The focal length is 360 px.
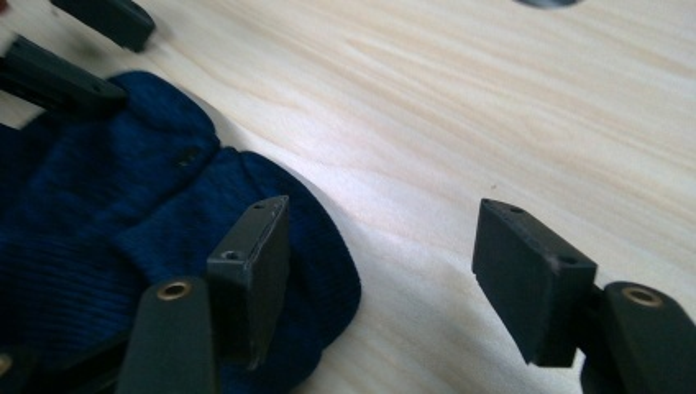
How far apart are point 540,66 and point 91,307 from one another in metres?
0.194

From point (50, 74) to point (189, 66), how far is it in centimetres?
6.4

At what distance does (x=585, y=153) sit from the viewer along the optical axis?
0.465 feet

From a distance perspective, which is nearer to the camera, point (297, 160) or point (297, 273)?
point (297, 273)

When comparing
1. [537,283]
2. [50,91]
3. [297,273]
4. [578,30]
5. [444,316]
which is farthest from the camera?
[578,30]

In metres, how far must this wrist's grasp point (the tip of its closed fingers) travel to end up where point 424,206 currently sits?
0.035

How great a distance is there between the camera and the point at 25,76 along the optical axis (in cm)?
13.7

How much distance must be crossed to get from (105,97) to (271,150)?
72mm

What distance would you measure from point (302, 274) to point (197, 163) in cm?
6.8

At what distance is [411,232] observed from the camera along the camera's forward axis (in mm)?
136

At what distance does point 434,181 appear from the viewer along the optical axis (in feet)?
0.473

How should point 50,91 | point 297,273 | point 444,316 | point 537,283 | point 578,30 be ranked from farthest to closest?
point 578,30, point 50,91, point 444,316, point 297,273, point 537,283

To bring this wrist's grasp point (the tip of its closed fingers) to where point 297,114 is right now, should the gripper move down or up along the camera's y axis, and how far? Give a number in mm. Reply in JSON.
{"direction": "up", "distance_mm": 45}

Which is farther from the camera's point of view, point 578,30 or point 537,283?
point 578,30

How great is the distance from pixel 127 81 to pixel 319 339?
152mm

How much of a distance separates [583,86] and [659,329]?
5.28 inches

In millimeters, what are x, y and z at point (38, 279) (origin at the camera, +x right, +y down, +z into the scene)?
(-88, 24, 101)

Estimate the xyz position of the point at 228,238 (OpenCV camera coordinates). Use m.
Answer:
(-0.025, 0.009, 0.076)

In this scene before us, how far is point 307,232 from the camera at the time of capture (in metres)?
0.111

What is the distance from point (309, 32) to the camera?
0.190 m

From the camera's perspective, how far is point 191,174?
13.4 cm

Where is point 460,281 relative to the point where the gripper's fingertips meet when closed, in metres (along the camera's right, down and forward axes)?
(0.031, 0.024, 0.014)

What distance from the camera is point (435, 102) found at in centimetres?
16.1

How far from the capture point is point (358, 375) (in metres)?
0.117

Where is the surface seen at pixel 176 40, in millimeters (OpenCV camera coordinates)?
(-96, -88, 200)

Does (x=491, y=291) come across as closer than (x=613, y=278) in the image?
Yes

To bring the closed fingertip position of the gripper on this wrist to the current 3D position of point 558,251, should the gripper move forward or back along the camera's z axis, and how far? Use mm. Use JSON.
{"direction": "back", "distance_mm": 43}
